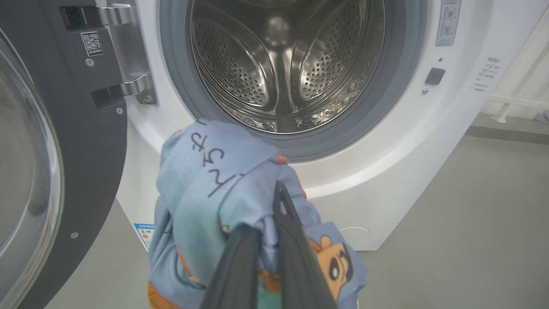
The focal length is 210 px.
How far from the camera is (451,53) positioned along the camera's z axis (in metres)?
0.25

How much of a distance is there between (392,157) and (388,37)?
0.557 ft

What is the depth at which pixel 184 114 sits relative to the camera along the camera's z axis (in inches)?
10.73

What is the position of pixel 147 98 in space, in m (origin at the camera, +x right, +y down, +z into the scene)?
(-0.156, -0.069, 0.256)

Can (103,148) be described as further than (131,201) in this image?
No

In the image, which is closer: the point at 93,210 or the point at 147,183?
the point at 93,210

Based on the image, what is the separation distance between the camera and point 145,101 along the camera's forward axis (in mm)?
259

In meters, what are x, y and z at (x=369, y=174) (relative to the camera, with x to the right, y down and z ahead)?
(0.150, 0.031, 0.335)

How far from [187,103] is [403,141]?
0.31 m

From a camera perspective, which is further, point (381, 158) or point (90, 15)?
point (381, 158)

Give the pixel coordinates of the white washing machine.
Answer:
(385, 172)

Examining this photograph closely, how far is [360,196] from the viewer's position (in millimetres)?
356

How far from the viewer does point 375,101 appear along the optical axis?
292 mm

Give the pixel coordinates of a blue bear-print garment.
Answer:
[214,188]

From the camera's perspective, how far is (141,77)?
0.748 feet

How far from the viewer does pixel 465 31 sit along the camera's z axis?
0.23 meters

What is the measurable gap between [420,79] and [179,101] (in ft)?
1.03

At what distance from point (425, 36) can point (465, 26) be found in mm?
44

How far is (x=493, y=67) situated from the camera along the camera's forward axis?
0.25 m
